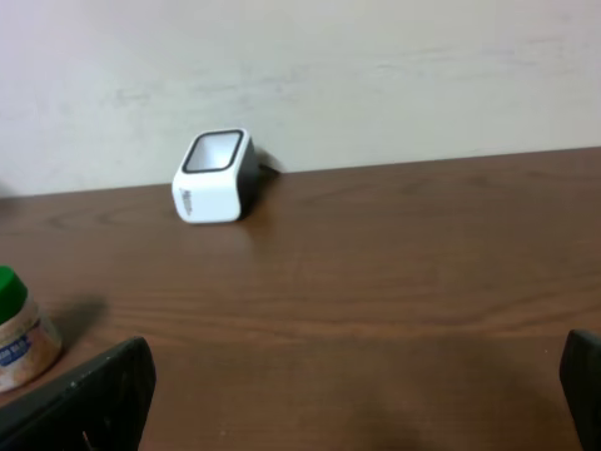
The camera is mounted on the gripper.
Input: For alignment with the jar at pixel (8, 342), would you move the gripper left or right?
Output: For the jar at pixel (8, 342), it's left.
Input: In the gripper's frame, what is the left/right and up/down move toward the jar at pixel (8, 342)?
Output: Move the gripper 10.2 in left and 5.4 in down.
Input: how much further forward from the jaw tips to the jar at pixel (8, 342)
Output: 6.5 in or so.
